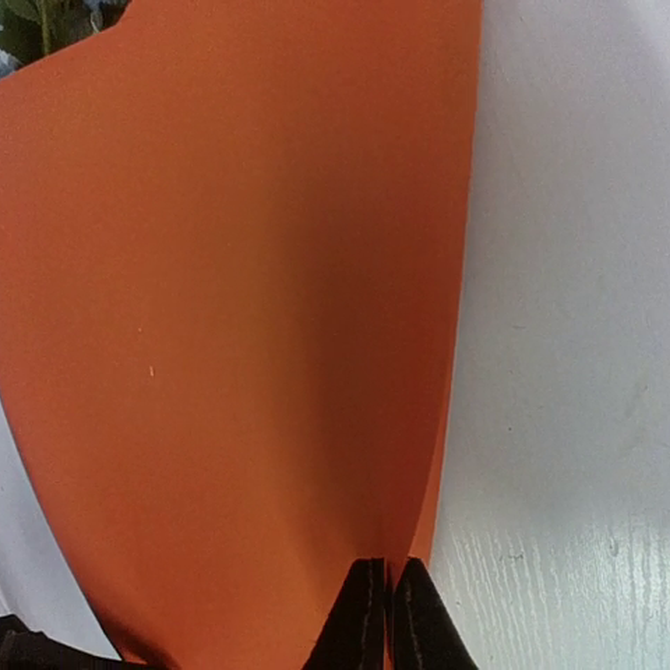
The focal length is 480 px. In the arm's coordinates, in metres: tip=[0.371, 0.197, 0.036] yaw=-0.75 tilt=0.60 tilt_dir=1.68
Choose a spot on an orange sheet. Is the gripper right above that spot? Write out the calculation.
Orange sheet: at (214, 198)
Going straight down, the gripper lands at: (457, 505)
Error right in the picture ≈ -0.075 m
Error up in the picture ≈ 0.091 m
Picture right, in the arm's axes = (cos(yaw), sin(yaw)) = (cos(-0.75), sin(-0.75)) = (0.732, -0.682)
Picture up, in the arm's axes = (-sin(yaw), cos(yaw)) = (0.682, 0.732)
Move = error right · picture right + error up · picture up = -0.075 · (0.732, -0.682) + 0.091 · (0.682, 0.732) = (0.007, 0.118) m
New position = tip + move = (0.371, 0.197) + (0.007, 0.118) = (0.378, 0.315) m
Length of the move = √(0.007² + 0.118²) = 0.118 m
Lined up (within 0.02 m)? 0.118 ≥ 0.02, so no
